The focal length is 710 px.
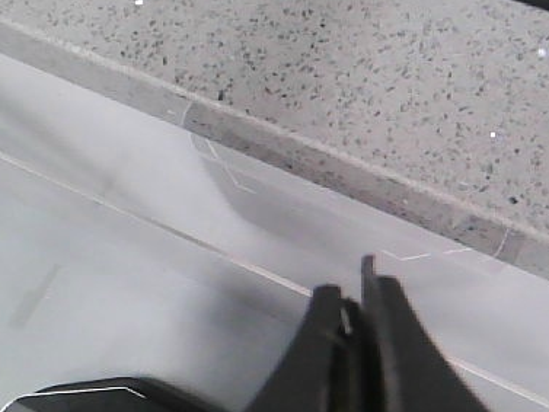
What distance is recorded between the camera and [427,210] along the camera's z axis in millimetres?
238

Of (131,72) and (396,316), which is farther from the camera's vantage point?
(131,72)

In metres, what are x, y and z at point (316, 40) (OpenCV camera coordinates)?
(0.015, -0.061, 0.257)

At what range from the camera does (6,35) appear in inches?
11.37

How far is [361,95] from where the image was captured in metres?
0.247

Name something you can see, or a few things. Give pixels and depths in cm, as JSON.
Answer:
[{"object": "speckled stone counter", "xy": [436, 86], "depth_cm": 24.2}]

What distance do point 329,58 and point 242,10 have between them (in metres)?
0.041

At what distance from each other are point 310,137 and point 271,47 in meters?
0.040

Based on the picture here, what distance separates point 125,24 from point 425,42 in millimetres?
114

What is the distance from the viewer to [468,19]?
24.8cm

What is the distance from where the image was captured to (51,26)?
0.921 feet

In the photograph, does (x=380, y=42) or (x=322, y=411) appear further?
(x=380, y=42)

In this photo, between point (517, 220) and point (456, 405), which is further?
point (517, 220)

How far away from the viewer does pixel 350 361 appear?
0.306ft

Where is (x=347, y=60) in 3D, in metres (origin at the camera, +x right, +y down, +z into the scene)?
(0.026, -0.052, 0.252)

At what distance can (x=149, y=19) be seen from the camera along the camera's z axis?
0.899 feet

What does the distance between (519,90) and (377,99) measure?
49 mm

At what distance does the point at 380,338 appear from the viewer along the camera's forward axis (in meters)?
0.089
